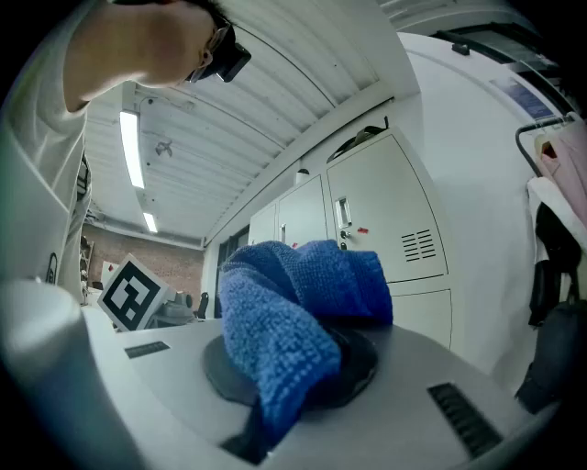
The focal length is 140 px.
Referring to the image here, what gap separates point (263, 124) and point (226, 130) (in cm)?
43.5

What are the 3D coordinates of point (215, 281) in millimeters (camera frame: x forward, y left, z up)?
(4045, 2557, -1541)

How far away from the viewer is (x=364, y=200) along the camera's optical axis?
366 millimetres

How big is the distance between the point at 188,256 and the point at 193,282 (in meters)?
0.932

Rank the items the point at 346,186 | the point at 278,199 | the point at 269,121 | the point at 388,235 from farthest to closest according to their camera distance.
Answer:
the point at 269,121 > the point at 278,199 > the point at 346,186 > the point at 388,235

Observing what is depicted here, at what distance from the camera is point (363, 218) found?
35.8 cm

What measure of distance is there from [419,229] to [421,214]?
0.122 feet

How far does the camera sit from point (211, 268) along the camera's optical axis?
4.065 metres

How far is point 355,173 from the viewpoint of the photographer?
0.405 meters

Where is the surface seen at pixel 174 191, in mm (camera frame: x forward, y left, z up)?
(2076, 2257, 806)

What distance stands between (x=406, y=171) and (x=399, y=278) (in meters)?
0.272

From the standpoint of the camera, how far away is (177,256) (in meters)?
3.959

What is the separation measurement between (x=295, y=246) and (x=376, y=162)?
39.8 cm

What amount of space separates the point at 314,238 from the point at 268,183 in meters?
1.513

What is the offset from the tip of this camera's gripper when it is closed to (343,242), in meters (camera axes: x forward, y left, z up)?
(0.282, -0.149, 0.028)

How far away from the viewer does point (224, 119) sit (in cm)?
111.2

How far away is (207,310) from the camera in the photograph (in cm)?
351.2

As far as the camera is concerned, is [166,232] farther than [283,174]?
Yes

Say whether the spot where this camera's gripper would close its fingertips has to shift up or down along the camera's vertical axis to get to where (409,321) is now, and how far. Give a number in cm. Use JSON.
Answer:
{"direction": "down", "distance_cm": 13.5}

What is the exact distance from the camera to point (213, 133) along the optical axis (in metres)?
1.242

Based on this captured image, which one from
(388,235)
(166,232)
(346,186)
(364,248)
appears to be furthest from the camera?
(166,232)

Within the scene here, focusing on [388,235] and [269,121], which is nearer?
[388,235]

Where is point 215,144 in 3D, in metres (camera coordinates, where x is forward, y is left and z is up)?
(1.389, 0.958, 1.094)

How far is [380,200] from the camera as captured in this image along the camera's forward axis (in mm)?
332

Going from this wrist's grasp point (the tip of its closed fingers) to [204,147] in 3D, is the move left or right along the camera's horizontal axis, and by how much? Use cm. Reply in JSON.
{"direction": "left", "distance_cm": 112.6}

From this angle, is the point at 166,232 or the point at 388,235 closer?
the point at 388,235

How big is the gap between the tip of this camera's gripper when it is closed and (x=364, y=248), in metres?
0.301
